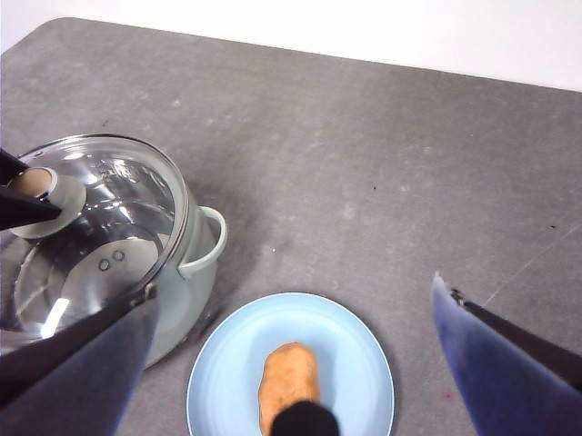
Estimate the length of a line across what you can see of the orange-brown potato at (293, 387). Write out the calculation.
Physical size ~ 5.4 cm
Edges: (259, 390), (318, 386)
Size in the image = sqrt((318 - 259)**2 + (390 - 386)**2) = 59 px
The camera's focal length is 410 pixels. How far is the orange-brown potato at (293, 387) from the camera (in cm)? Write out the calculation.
Depth = focal length * physical size / size in the image = 410 * 5.4 / 59 = 37.5 cm
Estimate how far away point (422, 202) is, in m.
0.551
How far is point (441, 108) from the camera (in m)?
0.656
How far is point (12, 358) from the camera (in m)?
0.082
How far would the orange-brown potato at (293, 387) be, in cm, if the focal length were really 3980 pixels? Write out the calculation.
Depth = focal length * physical size / size in the image = 3980 * 5.4 / 59 = 364.3 cm
